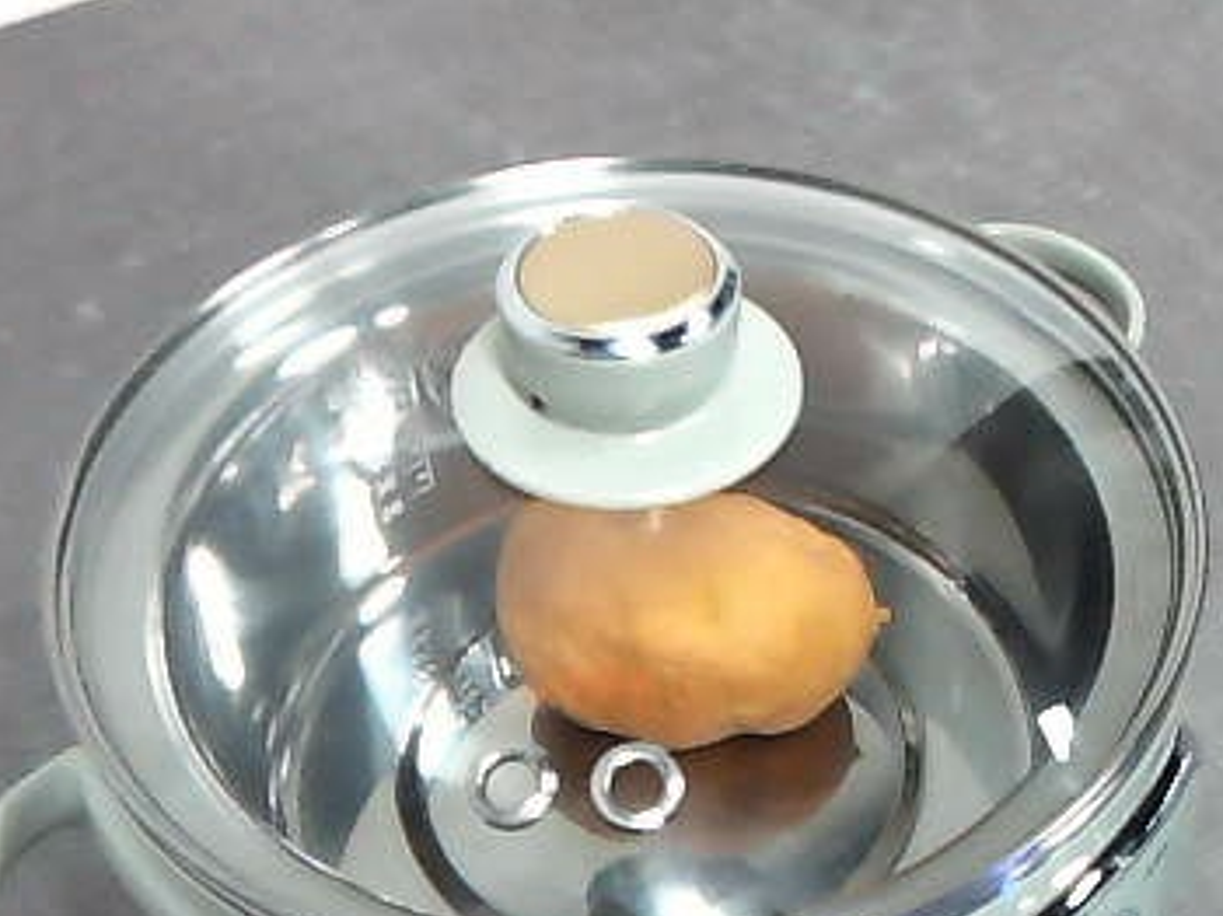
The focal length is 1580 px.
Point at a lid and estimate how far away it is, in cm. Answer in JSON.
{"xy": [620, 340], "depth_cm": 29.2}
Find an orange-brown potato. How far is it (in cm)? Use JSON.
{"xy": [690, 624], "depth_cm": 37.0}
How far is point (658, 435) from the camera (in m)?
0.307
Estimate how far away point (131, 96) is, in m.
0.693
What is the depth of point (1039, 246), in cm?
42.3
